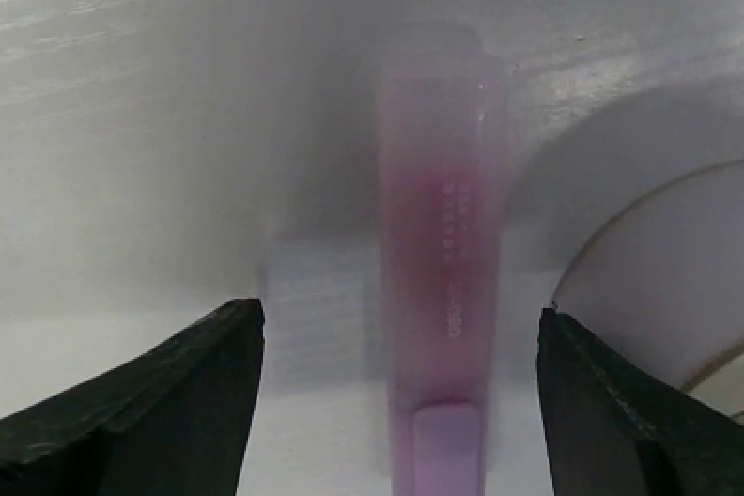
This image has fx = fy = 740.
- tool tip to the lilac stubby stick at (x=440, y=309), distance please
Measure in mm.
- roughly 10 mm
